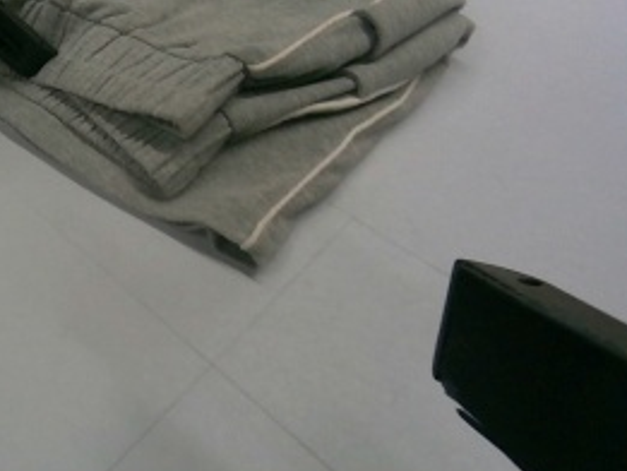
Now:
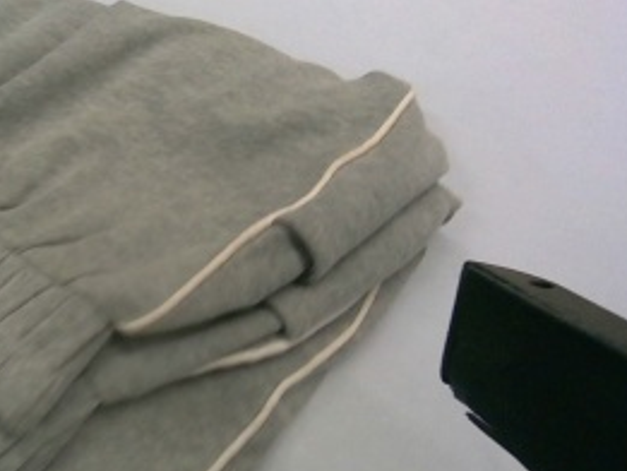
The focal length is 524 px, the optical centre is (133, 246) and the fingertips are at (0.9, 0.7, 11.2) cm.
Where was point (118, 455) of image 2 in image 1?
[240, 175]
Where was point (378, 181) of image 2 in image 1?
out of view
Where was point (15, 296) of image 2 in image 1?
[166, 70]
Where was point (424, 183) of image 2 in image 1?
[450, 3]
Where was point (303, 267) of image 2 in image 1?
[370, 45]
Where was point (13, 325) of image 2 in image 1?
[169, 82]
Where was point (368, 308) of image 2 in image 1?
[411, 91]
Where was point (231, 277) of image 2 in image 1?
[324, 43]
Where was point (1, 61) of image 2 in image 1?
out of view
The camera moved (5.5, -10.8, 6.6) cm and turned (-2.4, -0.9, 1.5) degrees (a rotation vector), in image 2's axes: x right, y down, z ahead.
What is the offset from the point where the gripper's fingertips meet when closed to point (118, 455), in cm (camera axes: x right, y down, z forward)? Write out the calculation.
In image 1: (240, 175)
Lens distortion: small
With the camera's turn undone = (240, 175) rotated by (2.4, 0.9, -1.5) degrees = (247, 149)
Shift in y = 149 − 455 = -306 px
Pixels from centre = 149 − 246 = -97 px
Depth = (focal length × move down − pixels from centre × move ahead) ÷ shift = (524 × (-10.8) − (-97) × 6.6) ÷ (-306) = (-5659.2 − (-640.2)) ÷ (-306) = -5019 ÷ (-306) = 16.4 cm
Right of the camera = (x − centre x) × depth ÷ focal length = (118 − 133) × 16.4 ÷ 524 = -0.5 cm
Down from the camera = (y − centre y) × depth ÷ focal length = (455 − 246) × 16.4 ÷ 524 = 6.5 cm
Offset = (right, down, depth) − fingertips = (-0.5, 6.5, 16.4) − (0.9, 0.7, 11.2) = (-1.4, 5.8, 5.2) cm
Between the fingers? no
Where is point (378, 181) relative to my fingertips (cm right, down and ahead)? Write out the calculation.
In image 1: out of view, so can't triangulate
Estimated depth ≈ 16.5 cm
Right of the camera = (x − centre x) × depth ÷ focal length = (378 − 133) × 16.5 ÷ 524 = 7.7 cm
Down from the camera = (y − centre y) × depth ÷ focal length = (181 − 246) × 16.5 ÷ 524 = -2.0 cm
Offset = (right, down, depth) − fingertips = (7.7, -2.0, 16.5) − (0.9, 0.7, 11.2) = (6.8, -2.7, 5.3) cm
Between the fingers? no
